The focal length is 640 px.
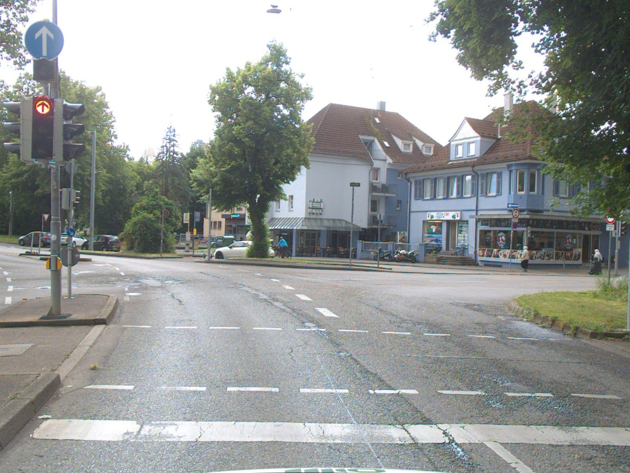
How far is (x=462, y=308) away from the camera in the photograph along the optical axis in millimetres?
14994

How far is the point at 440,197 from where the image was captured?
52.0 m

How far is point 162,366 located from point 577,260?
44.0 m

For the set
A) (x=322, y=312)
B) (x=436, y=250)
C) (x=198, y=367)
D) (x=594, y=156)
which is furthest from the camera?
(x=436, y=250)

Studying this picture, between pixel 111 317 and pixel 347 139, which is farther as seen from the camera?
pixel 347 139

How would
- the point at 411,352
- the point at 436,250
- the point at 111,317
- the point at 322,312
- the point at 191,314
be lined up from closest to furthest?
the point at 411,352 < the point at 111,317 < the point at 191,314 < the point at 322,312 < the point at 436,250

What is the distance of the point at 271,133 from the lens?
36.5 meters

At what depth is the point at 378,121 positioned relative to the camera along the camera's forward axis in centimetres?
6527

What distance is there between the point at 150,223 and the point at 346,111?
27.9 m

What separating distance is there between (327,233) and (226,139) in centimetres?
2374

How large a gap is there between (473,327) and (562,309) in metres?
3.90

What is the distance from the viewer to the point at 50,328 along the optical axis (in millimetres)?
9852

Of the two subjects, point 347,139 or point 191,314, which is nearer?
point 191,314

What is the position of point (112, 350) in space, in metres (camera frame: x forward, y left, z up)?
(8.02, 2.57, -1.37)

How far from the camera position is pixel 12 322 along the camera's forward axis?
10.0 meters

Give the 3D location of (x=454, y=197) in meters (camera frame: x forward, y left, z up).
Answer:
(50.37, -10.97, 2.96)

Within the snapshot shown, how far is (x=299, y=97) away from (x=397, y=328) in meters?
25.8

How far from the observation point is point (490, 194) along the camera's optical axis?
47.1 m

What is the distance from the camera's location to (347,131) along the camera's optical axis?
6128 centimetres

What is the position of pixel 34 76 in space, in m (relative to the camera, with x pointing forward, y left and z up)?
(9.31, 4.15, 2.26)

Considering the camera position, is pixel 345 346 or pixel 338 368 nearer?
pixel 338 368

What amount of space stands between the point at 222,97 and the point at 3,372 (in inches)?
1192

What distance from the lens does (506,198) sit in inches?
1794
